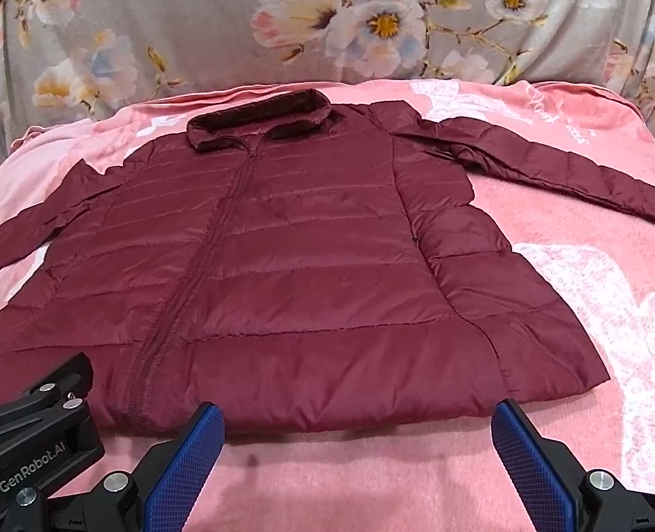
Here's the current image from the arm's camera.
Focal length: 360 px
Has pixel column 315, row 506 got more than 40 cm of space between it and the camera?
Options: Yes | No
No
